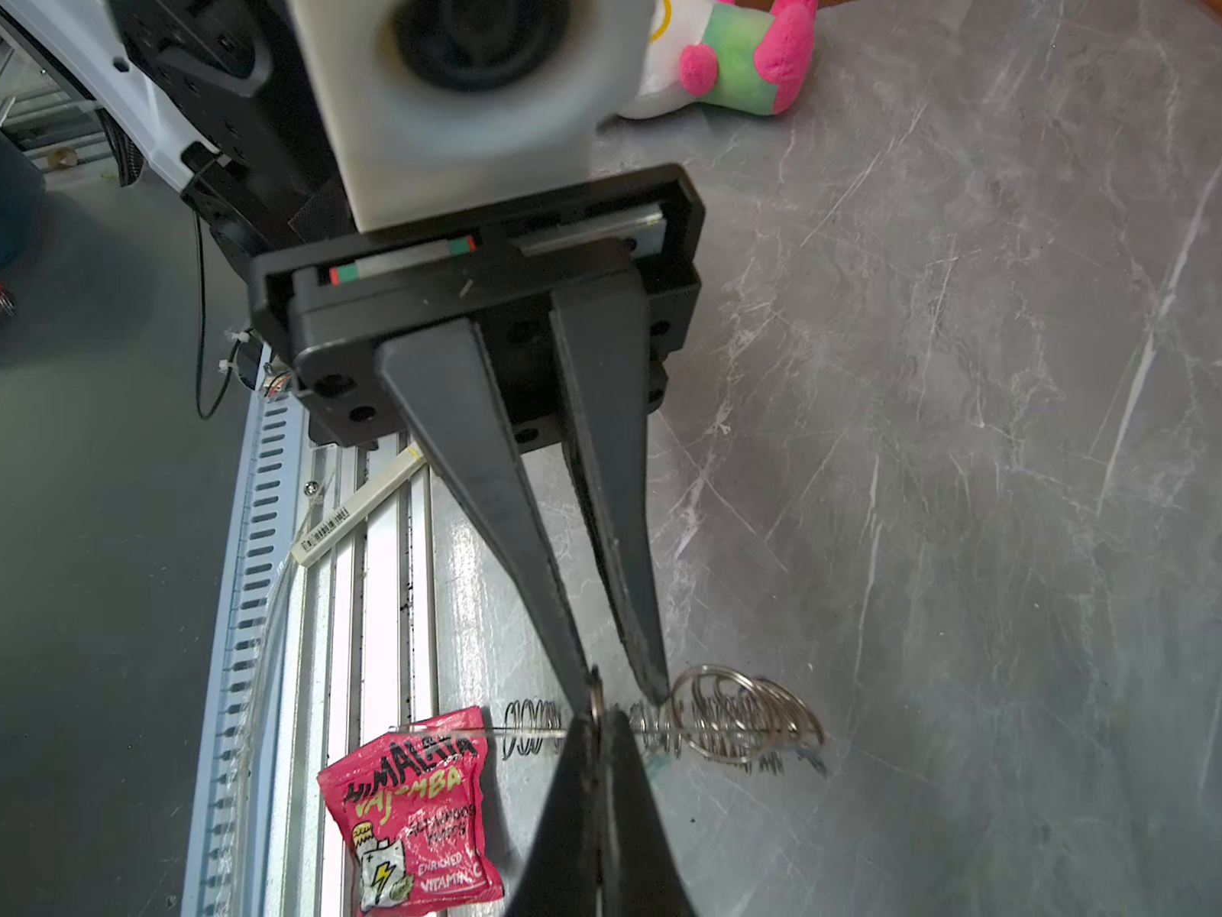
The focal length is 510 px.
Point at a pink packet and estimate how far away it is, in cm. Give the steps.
Pixel: (409, 819)
Edge pixels: (341, 833), (480, 805)
Span in pixels = √((480 − 341)² + (833 − 805)²) = 142 px
Physical span ≈ 7.1 cm
Depth = focal length × physical span / span in pixels = 510 × 7.1 / 142 = 25.5 cm
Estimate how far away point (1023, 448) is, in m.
0.304
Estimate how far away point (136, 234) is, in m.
0.480
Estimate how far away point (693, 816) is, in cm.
24.8
